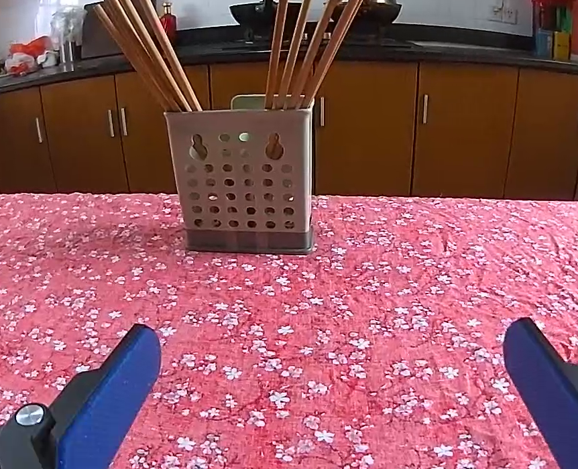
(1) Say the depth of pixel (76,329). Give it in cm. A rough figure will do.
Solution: Around 31 centimetres.
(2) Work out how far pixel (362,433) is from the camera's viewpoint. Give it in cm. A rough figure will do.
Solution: 22 centimetres.
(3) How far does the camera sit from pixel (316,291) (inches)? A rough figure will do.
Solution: 14 inches from the camera.
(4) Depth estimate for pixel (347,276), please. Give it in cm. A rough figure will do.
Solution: That's 37 centimetres.
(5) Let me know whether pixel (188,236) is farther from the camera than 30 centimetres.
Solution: yes
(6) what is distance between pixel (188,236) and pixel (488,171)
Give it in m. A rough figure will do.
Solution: Roughly 1.47 metres in a straight line.
